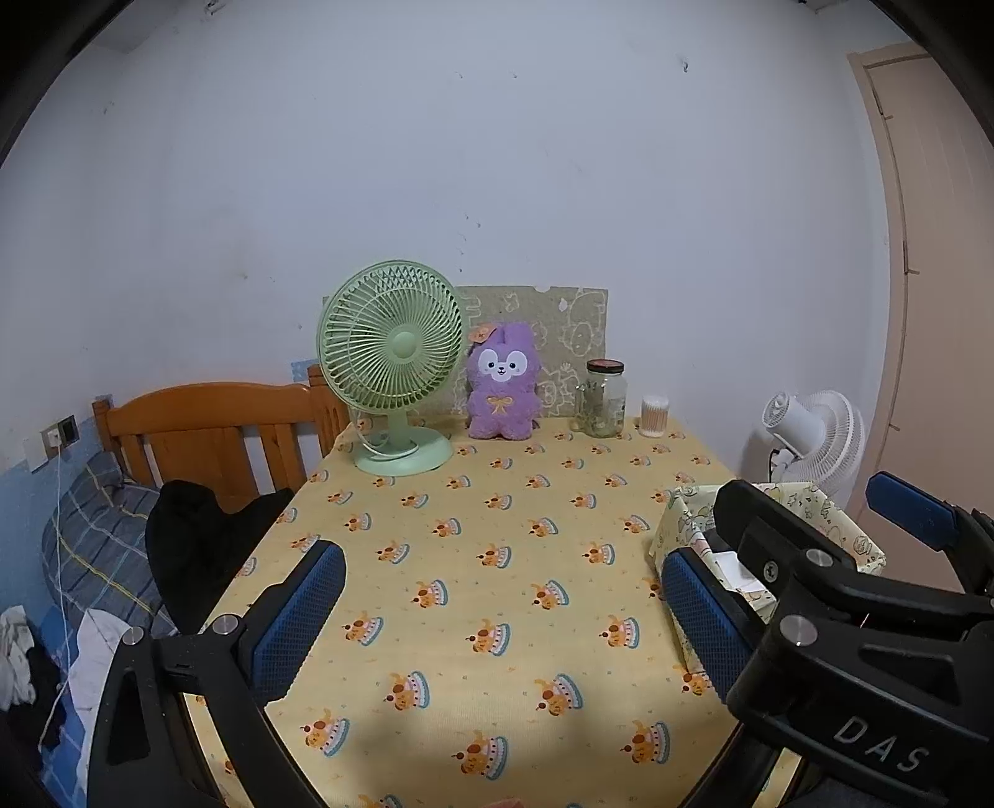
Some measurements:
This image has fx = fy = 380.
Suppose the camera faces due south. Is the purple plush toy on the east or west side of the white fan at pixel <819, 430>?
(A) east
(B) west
A
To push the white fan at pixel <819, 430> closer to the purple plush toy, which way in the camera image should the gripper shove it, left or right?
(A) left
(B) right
A
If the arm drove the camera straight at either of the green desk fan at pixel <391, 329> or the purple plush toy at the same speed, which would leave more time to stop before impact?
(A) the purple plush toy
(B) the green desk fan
A
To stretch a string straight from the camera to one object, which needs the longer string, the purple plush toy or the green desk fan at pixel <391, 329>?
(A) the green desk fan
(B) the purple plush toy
B
